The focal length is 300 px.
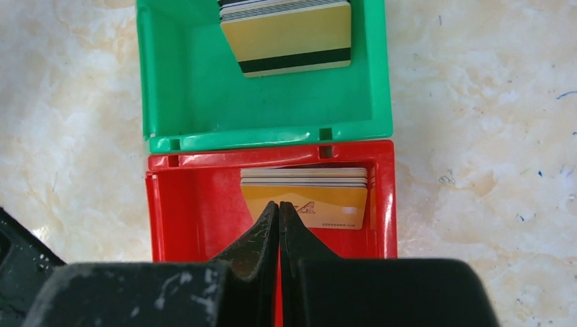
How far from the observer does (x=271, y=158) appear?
0.165 metres

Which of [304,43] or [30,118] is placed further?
[30,118]

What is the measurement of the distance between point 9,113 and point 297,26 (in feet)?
0.999

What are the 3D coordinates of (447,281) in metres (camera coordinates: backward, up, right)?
(-0.033, -0.013, 0.018)

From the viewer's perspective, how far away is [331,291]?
3.2 cm

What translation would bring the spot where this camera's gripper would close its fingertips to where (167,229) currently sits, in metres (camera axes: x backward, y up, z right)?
(-0.071, -0.028, -0.087)

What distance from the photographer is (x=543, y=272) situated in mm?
209

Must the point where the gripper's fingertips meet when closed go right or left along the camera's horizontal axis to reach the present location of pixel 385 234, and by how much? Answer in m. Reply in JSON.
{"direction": "right", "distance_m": 0.055}

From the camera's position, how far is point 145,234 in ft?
0.876

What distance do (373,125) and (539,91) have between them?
147 millimetres

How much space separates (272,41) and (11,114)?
281 millimetres

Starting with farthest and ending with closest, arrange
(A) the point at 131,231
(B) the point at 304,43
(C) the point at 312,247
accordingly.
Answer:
1. (A) the point at 131,231
2. (B) the point at 304,43
3. (C) the point at 312,247

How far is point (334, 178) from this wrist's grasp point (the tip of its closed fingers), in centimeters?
5.6

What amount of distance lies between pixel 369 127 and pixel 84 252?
11.39 inches

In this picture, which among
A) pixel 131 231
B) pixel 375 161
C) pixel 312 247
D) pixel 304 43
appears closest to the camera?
pixel 312 247

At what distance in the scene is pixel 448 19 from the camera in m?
0.217

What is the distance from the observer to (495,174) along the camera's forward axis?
0.214m

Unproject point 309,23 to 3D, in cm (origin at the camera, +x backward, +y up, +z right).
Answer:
(-19.3, 9.3, 1.3)

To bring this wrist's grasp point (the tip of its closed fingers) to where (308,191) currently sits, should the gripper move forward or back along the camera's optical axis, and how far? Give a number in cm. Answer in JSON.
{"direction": "forward", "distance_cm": 4.8}

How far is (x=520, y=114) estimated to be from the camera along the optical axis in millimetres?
210

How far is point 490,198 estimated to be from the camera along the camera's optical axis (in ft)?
0.704

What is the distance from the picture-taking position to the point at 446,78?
0.715 ft

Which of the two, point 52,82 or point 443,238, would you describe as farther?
point 52,82

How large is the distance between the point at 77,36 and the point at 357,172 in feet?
0.945

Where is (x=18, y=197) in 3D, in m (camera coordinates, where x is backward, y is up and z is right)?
(-0.292, -0.032, -0.272)

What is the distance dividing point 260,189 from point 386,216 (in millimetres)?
86

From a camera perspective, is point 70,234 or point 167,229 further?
point 70,234
